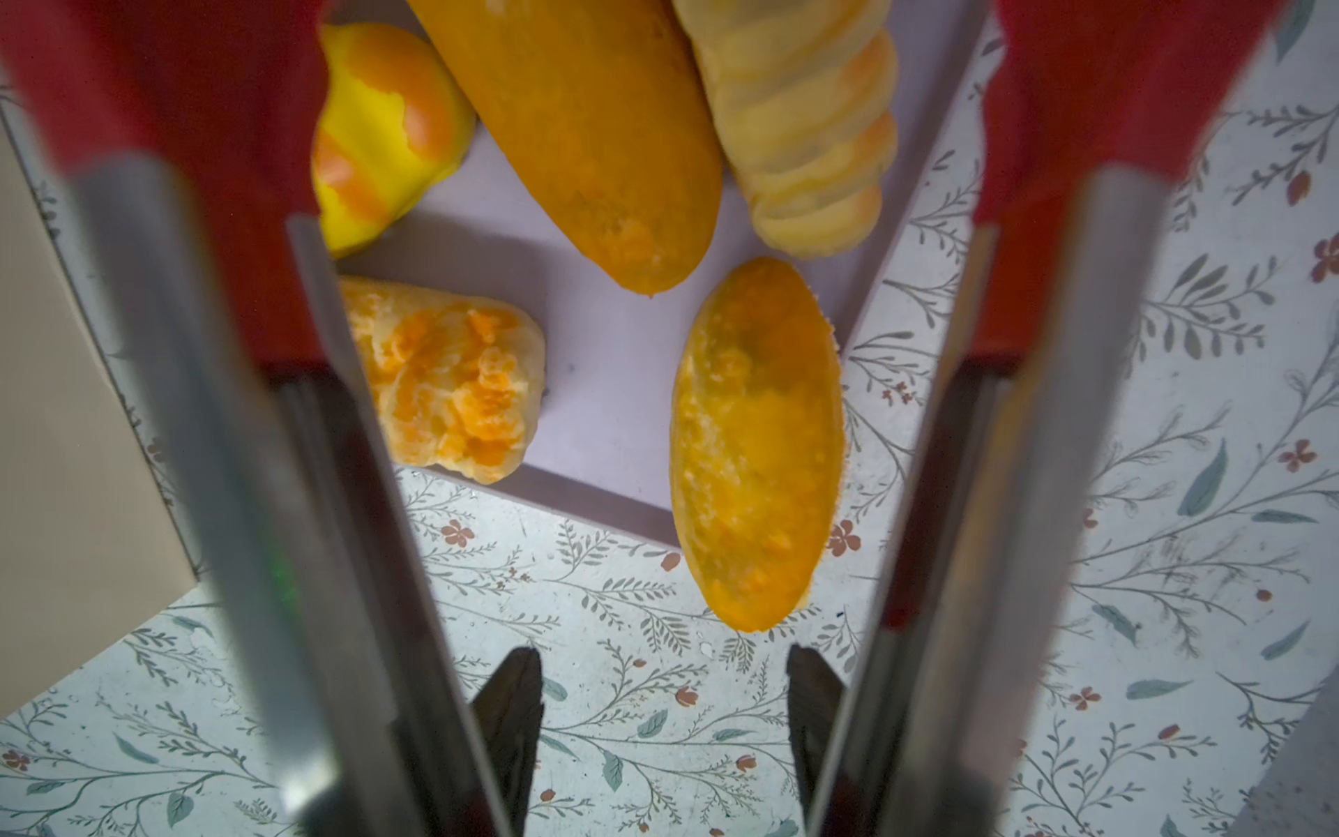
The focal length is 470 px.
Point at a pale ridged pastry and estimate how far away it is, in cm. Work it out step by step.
Position in the image: (448, 353)
Endpoints: (419, 466), (449, 293)
Apparent size = √((449 − 419)² + (466 − 293)²) = 176 px
Actual size ≈ 5.6 cm
Depth = focal length × actual size ÷ apparent size = 470 × 5.6 ÷ 176 = 15.0 cm
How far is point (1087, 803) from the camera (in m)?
0.267
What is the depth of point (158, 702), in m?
0.259
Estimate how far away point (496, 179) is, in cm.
17.1
